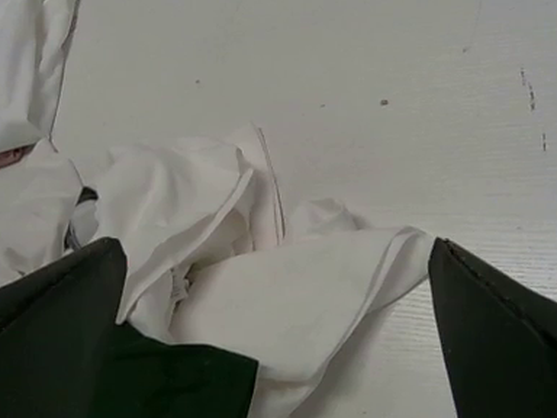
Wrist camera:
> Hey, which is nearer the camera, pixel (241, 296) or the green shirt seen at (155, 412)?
The green shirt seen at (155, 412)
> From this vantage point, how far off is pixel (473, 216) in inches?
Around 15.1 inches
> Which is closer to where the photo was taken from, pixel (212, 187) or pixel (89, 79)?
Pixel (212, 187)
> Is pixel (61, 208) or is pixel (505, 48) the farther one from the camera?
Pixel (61, 208)
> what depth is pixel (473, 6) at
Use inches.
Around 17.2 inches
